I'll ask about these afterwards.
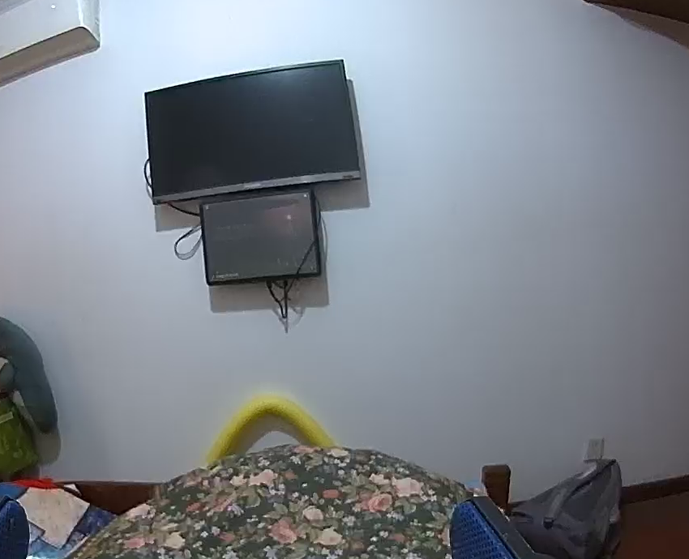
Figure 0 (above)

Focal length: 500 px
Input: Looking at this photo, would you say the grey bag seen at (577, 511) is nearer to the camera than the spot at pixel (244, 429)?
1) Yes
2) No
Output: 1
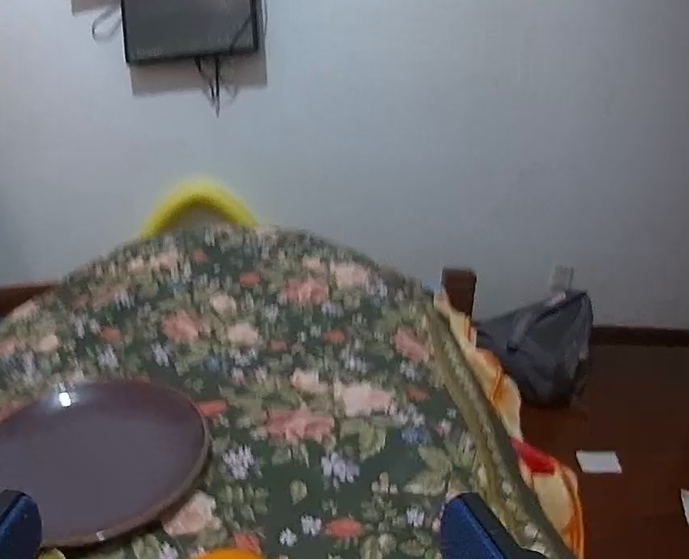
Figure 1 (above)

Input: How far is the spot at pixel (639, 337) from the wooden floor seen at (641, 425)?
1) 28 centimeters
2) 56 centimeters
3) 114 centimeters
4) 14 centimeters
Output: 2
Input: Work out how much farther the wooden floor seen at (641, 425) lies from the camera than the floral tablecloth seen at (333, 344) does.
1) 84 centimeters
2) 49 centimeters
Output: 1
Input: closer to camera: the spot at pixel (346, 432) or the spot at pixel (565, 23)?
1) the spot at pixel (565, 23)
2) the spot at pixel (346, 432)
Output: 2
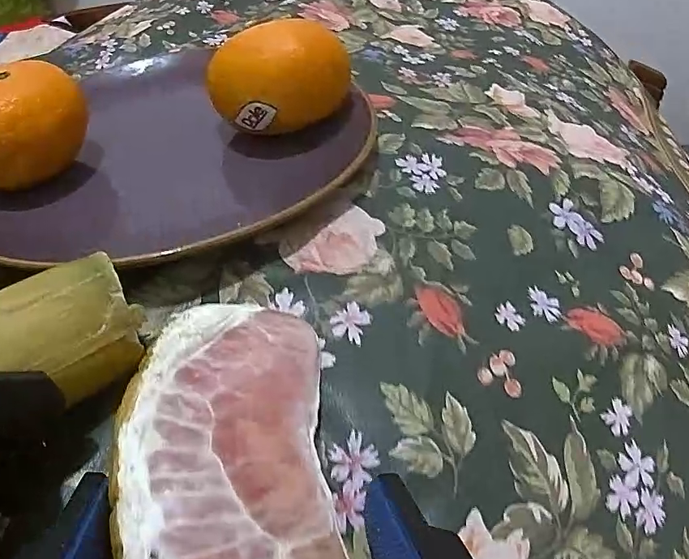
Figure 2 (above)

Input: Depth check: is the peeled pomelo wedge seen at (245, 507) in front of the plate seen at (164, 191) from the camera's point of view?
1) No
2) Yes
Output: 2
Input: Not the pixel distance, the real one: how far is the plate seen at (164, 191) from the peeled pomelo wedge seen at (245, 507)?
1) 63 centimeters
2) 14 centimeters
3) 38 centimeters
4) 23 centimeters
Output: 2
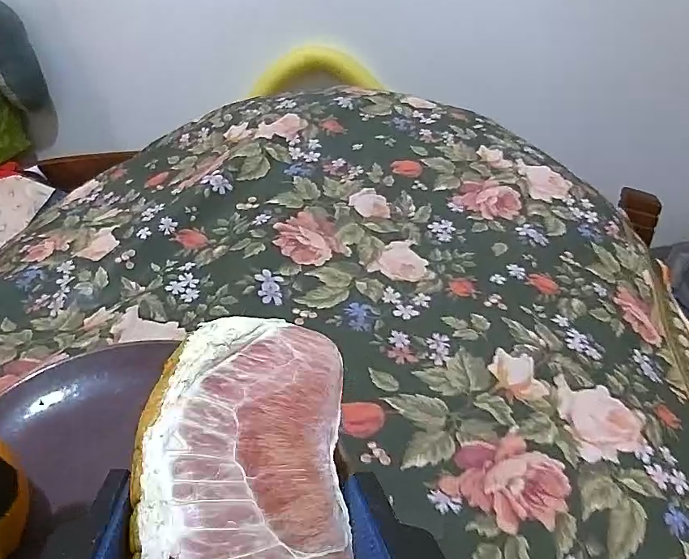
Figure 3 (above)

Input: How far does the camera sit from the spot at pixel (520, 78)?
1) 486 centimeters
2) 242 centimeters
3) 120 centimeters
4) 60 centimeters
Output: 3
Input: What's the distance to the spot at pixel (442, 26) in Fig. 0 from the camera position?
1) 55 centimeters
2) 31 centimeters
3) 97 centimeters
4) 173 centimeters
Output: 4
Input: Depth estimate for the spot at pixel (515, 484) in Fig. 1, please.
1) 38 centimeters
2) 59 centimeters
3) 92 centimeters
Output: 1
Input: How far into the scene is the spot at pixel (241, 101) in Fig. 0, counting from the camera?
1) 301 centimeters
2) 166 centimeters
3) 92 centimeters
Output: 2
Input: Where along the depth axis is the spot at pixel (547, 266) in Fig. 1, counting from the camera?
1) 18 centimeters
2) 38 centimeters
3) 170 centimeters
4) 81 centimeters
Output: 3
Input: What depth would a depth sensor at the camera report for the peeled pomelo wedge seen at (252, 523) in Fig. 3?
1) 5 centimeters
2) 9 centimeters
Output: 2
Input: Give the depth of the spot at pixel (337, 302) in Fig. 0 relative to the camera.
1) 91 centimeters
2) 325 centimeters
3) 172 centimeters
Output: 3
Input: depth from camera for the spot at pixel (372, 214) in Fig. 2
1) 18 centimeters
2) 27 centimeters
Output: 1
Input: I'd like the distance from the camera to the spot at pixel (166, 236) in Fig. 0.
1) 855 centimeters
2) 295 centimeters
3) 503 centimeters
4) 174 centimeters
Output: 4
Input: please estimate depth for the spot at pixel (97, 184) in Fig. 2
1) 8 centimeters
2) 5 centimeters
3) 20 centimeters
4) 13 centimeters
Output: 3
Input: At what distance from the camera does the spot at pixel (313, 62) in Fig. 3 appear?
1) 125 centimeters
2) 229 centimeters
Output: 1
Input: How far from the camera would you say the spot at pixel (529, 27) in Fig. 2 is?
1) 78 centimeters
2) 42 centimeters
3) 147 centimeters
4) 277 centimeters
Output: 2
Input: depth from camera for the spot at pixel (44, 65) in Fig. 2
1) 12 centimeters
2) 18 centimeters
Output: 2
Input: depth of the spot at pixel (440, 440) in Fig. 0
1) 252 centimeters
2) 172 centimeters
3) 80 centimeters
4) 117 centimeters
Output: 2
